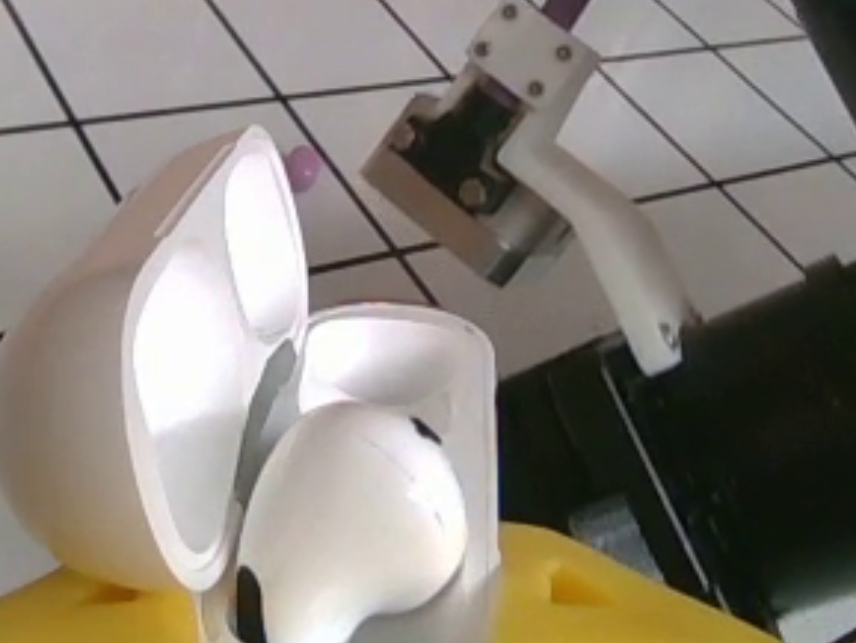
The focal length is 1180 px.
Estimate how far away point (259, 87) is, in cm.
53.4
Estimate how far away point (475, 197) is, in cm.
23.6
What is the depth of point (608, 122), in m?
0.596
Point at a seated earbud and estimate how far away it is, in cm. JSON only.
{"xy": [345, 540], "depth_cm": 7.7}
